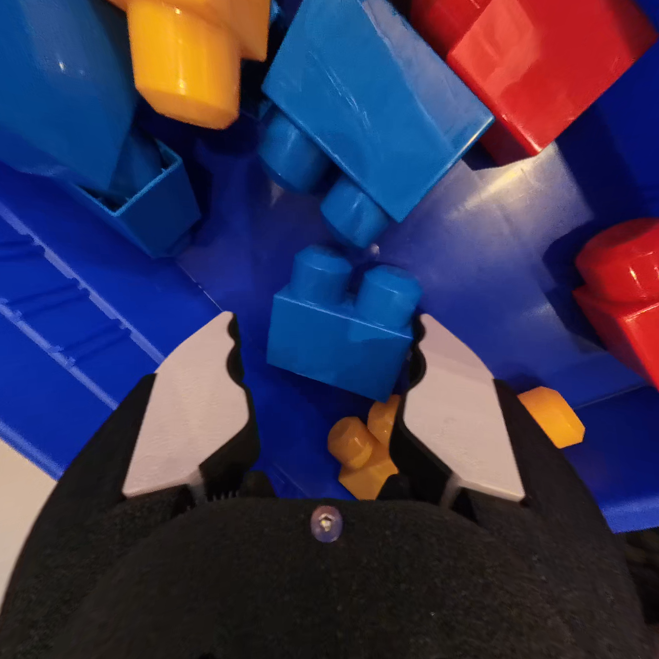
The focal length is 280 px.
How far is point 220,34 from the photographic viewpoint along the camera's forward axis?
69 millimetres

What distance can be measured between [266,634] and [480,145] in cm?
14.8

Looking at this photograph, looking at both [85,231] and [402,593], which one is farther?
[85,231]

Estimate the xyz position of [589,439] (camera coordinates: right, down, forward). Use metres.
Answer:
(0.123, 0.052, 0.131)

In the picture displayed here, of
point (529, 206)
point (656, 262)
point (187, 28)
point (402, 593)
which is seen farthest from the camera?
point (529, 206)

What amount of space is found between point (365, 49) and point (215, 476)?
122 mm

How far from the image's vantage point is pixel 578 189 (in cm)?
10.6

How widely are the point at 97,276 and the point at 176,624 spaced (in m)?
0.137

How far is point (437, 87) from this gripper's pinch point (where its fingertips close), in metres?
0.095

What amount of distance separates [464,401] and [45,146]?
12.6 centimetres

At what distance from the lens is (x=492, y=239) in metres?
0.120

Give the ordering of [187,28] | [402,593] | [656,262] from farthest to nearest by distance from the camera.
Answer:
[656,262], [187,28], [402,593]

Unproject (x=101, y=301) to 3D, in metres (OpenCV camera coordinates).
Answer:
(-0.101, -0.012, 0.122)

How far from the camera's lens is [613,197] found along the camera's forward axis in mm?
105

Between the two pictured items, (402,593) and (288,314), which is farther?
(288,314)

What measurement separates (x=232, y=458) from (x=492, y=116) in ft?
0.383

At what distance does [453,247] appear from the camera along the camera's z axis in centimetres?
12.5

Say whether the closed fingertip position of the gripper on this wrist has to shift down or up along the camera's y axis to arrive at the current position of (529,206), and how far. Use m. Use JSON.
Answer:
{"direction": "up", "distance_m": 0.042}

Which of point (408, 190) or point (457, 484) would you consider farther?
point (408, 190)

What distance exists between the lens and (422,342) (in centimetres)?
10.5

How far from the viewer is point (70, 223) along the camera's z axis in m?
0.127

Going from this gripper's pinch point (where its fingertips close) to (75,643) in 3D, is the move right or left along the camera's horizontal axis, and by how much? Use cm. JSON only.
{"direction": "left", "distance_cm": 3.3}

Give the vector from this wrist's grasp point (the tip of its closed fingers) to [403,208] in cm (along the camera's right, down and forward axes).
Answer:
(2.6, -3.3, -5.0)

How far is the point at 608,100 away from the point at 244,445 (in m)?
0.155

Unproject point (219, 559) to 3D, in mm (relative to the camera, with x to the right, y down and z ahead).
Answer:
(-18, 37, 45)

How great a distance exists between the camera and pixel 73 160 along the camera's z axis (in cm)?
7.3

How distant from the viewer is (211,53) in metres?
0.069
